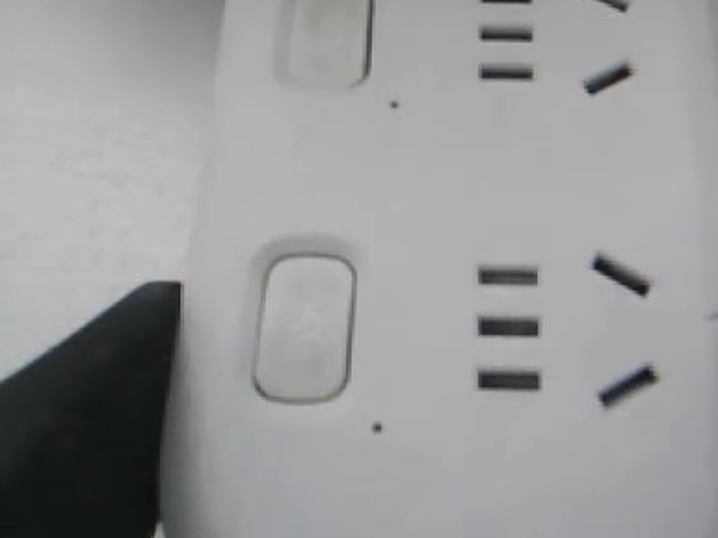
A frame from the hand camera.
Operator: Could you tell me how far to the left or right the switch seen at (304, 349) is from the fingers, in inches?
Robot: 0.8 inches to the left, roughly.
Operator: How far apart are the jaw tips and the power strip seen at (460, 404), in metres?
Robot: Approximately 0.013 metres.
